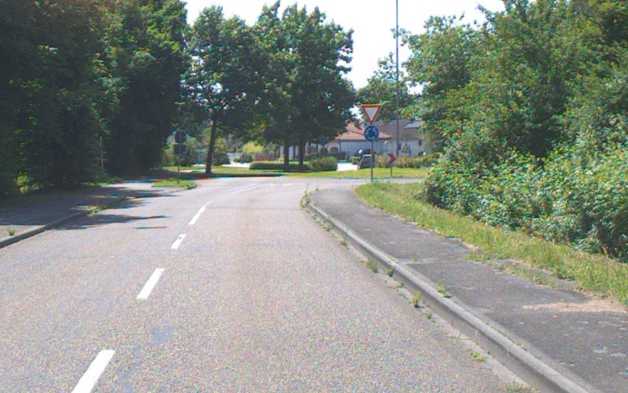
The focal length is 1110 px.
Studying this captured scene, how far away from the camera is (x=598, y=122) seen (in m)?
28.8

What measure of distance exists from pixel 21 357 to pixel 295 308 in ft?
11.3

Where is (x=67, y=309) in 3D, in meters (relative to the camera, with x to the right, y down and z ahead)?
(-2.42, 1.06, 10.84)

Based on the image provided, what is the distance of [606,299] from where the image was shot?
1077 cm

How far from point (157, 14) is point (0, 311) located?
62507 millimetres

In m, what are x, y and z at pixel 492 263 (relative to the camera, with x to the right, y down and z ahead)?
(2.24, 0.80, 14.14)

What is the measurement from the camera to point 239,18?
7194 cm

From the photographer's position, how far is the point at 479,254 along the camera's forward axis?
15.0 m

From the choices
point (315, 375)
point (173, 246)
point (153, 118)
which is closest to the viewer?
point (315, 375)

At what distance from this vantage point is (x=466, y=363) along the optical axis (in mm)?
8267

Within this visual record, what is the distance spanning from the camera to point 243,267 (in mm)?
14904

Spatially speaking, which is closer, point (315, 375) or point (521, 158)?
point (315, 375)

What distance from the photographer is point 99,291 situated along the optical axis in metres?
12.4

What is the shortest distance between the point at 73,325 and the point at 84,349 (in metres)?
1.33

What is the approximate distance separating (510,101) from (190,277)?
816 inches

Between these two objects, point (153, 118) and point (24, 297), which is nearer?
point (24, 297)

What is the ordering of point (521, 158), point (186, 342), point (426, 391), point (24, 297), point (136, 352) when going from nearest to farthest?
1. point (426, 391)
2. point (136, 352)
3. point (186, 342)
4. point (24, 297)
5. point (521, 158)

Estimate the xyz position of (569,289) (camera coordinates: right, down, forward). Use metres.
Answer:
(2.60, 0.90, 11.49)

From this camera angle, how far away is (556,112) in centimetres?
3168

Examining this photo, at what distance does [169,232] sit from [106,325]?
36.5 ft

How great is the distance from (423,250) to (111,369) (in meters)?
8.35

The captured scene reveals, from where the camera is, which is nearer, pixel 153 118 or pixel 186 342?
pixel 186 342

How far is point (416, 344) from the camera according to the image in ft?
29.6
